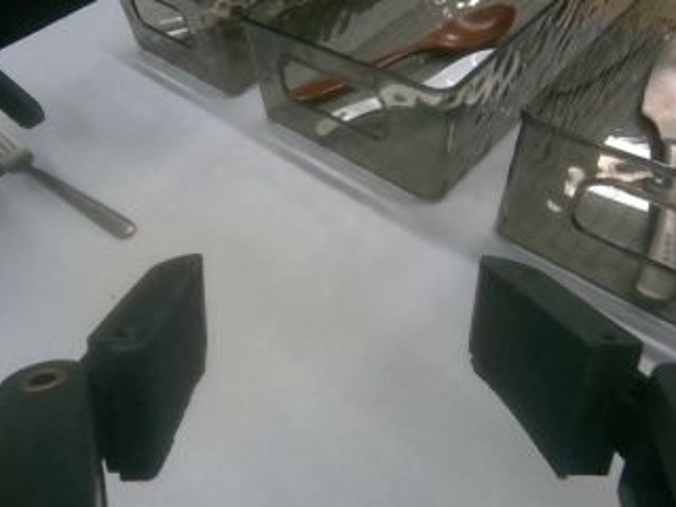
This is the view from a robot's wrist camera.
pixel (603, 72) depth from viewpoint (metres): 0.27
farther of pixel (193, 180) and pixel (482, 453): pixel (193, 180)
sensor-to-pixel (482, 127) distance (metres): 0.26
distance camera to pixel (15, 284) (metres): 0.26
